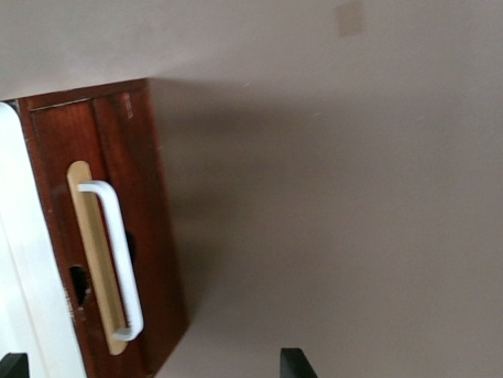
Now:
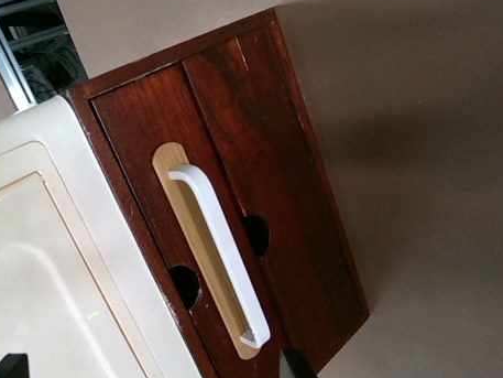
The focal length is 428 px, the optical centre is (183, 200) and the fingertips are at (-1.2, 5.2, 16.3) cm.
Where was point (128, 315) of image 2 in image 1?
[37, 306]
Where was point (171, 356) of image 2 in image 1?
[64, 348]
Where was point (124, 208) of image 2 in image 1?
[45, 209]
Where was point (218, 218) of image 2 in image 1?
[118, 228]
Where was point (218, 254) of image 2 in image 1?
[112, 258]
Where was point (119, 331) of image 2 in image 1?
[29, 320]
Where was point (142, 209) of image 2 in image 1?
[57, 213]
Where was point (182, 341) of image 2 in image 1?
[73, 334]
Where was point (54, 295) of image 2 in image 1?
out of view
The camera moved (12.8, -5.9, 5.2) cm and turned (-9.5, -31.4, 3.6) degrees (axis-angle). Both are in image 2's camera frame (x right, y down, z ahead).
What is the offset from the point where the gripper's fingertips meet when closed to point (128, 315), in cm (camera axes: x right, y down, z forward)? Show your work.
In image 1: (37, 306)
Lens distortion: small
Without the rotation = (37, 306) rotated by (9.5, 31.4, -3.6) degrees = (284, 231)
Parallax in x = 284 − 128 = 156 px
Pixels from centre = 284 − 183 = 101 px
Depth = (focal length × move right − pixels from centre × move ahead) / parallax = (428 × 12.8 − 101 × 5.2) / 156 = (5478.4 − 525.2) / 156 = 4953.2 / 156 = 31.8 cm
Right of the camera = (x − centre x) × depth / focal length = (128 − 183) × 31.8 / 428 = -4.1 cm
Down from the camera = (y − centre y) × depth / focal length = (315 − 200) × 31.8 / 428 = 8.5 cm
From the fingertips = (right, down, depth) − fingertips = (-4.1, 8.5, 31.8) − (-1.2, 5.2, 16.3) = (-2.9, 3.3, 15.5) cm
Between the fingers? no
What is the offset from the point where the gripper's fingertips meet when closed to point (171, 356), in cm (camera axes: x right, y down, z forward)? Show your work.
In image 1: (64, 348)
Lens distortion: small
Without the rotation = (64, 348) rotated by (9.5, 31.4, -3.6) degrees = (312, 271)
Parallax in x = 312 − 171 = 141 px
Pixels from centre = 312 − 183 = 129 px
Depth = (focal length × move right − pixels from centre × move ahead) / parallax = (428 × 12.8 − 129 × 5.2) / 141 = (5478.4 − 670.8) / 141 = 4807.6 / 141 = 34.1 cm
Right of the camera = (x − centre x) × depth / focal length = (171 − 183) × 34.1 / 428 = -1.0 cm
Down from the camera = (y − centre y) × depth / focal length = (356 − 200) × 34.1 / 428 = 12.4 cm
From the fingertips = (right, down, depth) − fingertips = (-1.0, 12.4, 34.1) − (-1.2, 5.2, 16.3) = (0.2, 7.2, 17.8) cm
Between the fingers? no
